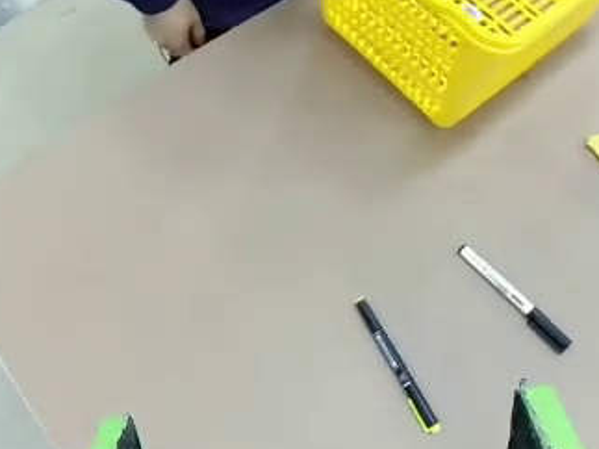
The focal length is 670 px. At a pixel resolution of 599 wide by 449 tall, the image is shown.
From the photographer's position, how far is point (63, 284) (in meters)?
0.581

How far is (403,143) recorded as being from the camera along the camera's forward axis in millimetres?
665

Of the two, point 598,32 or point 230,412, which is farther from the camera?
point 598,32

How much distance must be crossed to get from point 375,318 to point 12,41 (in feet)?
5.304

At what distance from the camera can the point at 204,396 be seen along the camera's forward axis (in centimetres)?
55.2

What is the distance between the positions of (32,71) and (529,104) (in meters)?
1.471

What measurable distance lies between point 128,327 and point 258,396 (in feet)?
0.420

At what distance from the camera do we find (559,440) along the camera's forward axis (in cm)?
11.4

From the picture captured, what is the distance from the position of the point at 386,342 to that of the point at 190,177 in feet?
0.788

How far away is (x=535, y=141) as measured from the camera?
0.680 metres

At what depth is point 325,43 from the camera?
0.709 metres

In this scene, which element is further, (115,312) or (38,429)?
(38,429)

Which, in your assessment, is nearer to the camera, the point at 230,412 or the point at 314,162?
the point at 230,412

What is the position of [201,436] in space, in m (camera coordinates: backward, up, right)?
(-0.537, -0.177, -0.081)

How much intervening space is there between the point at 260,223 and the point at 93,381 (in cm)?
20.8

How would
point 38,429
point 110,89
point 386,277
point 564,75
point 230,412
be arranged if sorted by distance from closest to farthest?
point 230,412 → point 386,277 → point 564,75 → point 38,429 → point 110,89

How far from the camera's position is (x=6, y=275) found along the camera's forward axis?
580mm

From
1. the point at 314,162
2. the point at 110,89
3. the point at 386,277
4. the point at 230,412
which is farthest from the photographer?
the point at 110,89

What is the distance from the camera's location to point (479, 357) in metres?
0.582

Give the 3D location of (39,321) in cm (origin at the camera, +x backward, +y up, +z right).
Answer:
(-56.6, -8.8, -23.1)

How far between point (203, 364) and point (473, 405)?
23.9 centimetres

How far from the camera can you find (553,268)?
0.622m

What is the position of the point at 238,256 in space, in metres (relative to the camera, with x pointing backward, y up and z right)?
(-0.605, -0.029, -0.055)
